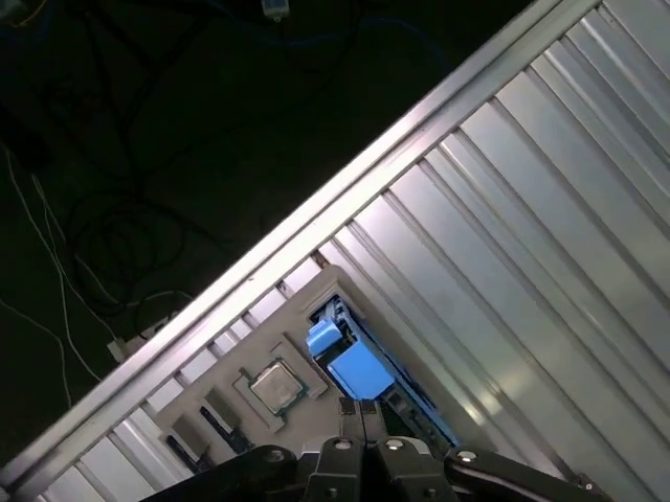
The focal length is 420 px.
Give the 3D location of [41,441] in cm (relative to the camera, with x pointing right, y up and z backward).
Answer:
(-25.7, -16.2, -35.8)

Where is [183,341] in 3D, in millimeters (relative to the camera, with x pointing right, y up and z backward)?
(-131, -74, -357)

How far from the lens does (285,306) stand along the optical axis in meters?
0.350

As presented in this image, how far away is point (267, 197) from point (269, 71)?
35.7 cm

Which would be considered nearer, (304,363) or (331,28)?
(304,363)

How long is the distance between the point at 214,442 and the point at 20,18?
141.7cm

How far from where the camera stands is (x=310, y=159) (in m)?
1.178

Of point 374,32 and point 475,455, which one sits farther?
point 374,32

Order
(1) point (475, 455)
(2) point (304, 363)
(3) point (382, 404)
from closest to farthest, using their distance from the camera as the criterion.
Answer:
(1) point (475, 455), (3) point (382, 404), (2) point (304, 363)

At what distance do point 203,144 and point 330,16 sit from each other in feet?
1.683

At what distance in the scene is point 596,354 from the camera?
1.161ft

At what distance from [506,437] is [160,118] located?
1180 mm

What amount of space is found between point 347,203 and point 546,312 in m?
0.196

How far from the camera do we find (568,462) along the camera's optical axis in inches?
14.02

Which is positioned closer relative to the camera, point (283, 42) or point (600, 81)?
point (600, 81)

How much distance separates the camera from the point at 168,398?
35.6cm

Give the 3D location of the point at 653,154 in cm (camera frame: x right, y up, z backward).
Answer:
(27.3, 8.8, -35.0)

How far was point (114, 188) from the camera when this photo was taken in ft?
3.898

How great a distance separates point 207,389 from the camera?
34.8cm

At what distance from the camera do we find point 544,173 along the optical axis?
35.1 centimetres

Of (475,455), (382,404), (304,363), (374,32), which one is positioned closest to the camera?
(475,455)

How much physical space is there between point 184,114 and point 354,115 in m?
0.484

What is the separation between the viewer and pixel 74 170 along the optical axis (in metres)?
1.188
